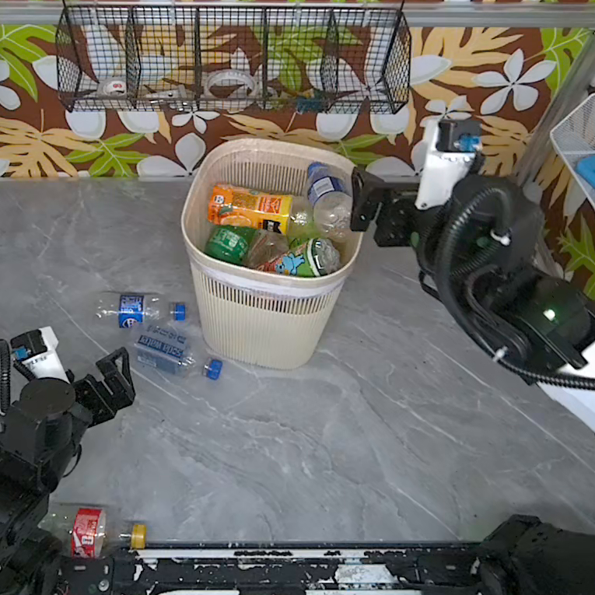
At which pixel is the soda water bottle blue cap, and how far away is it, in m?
(164, 348), 0.920 m
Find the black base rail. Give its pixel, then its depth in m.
(470, 578), 0.758 m
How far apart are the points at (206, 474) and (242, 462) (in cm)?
5.7
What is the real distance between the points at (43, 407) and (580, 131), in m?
1.045
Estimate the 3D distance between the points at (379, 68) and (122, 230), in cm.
57.0
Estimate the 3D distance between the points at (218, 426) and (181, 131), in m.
0.590
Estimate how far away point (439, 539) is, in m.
0.802
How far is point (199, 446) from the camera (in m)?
0.878
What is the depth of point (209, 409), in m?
0.913
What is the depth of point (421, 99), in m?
1.103
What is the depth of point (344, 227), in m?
0.747
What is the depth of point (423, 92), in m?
1.087
